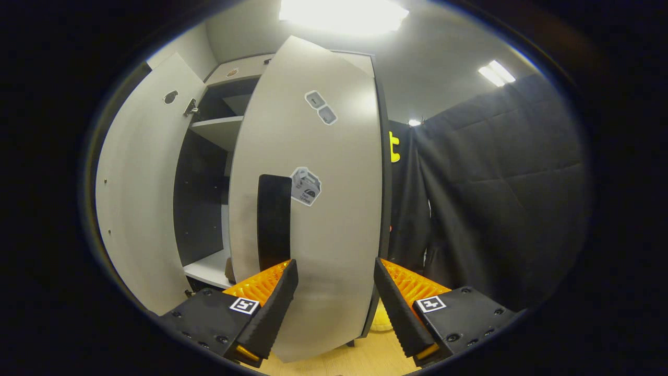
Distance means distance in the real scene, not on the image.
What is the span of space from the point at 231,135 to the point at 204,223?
1.078ft

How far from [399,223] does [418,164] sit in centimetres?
50.9

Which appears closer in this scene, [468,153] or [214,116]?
[214,116]

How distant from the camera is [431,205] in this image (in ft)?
3.18

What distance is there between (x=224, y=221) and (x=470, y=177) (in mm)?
1202

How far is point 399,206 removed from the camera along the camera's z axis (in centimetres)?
109.9

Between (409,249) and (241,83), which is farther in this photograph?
(409,249)

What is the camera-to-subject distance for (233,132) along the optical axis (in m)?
0.39

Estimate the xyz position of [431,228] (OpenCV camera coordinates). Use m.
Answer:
(0.640, 0.275, 0.944)

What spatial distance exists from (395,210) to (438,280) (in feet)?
2.08

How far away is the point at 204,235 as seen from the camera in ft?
1.31

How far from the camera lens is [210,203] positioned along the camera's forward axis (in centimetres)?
45.3

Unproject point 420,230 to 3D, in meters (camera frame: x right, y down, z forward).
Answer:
(0.574, 0.292, 0.989)

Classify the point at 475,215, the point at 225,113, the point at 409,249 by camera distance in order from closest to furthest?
the point at 225,113 < the point at 475,215 < the point at 409,249

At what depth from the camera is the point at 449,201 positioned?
832 mm

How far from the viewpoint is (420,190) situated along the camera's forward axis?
1051 millimetres

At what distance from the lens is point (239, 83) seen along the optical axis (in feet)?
1.11

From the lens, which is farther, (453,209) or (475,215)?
(453,209)

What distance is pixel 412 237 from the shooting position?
1.01 m

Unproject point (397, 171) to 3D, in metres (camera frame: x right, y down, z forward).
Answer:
(0.452, -0.172, 1.126)

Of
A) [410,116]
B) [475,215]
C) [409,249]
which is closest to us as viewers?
[475,215]

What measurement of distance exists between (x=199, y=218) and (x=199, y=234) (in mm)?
58

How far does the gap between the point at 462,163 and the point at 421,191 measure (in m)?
0.38
